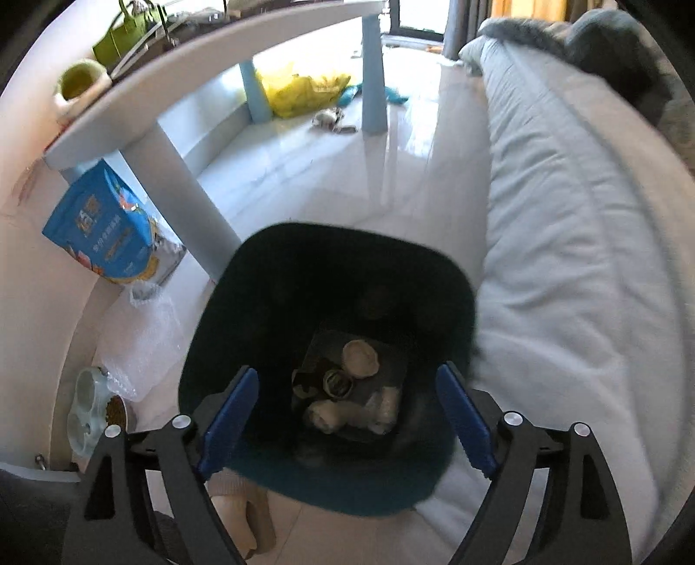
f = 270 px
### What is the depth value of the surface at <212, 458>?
About 2.4 in.

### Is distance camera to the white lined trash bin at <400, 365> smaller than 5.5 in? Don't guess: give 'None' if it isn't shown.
None

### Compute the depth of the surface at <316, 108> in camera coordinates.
About 32.5 in.

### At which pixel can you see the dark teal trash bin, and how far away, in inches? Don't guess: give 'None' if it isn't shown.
<260, 304>, 11.3 in

